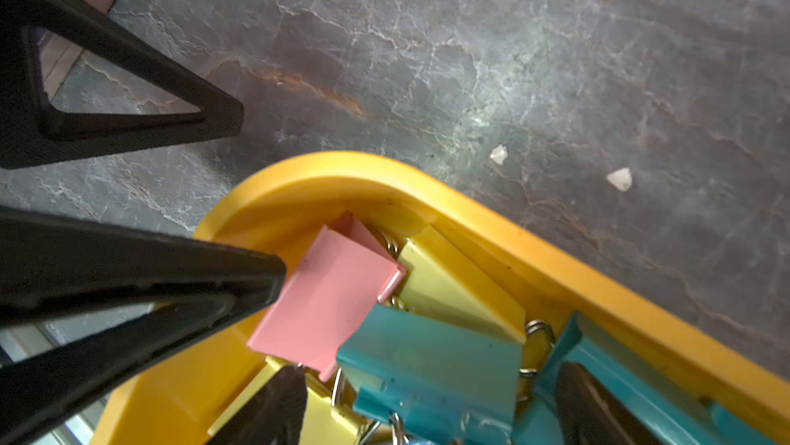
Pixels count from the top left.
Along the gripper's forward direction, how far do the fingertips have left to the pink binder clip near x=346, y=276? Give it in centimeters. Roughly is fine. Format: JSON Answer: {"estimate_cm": 2}
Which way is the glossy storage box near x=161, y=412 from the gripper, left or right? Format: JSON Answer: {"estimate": "left"}
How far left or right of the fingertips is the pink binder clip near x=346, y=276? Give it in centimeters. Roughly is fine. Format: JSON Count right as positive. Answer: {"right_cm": -3}
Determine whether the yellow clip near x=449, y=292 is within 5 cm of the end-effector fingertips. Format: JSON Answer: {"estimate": true}
